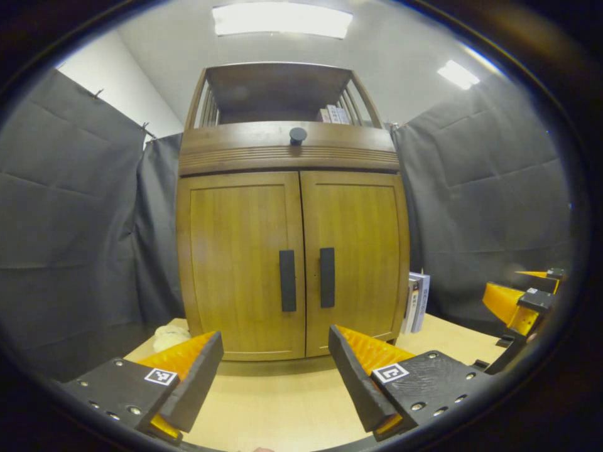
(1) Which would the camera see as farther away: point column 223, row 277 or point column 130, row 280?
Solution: point column 130, row 280
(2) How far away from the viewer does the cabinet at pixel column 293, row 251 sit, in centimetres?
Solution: 37.7
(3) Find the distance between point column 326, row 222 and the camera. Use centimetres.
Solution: 40.2
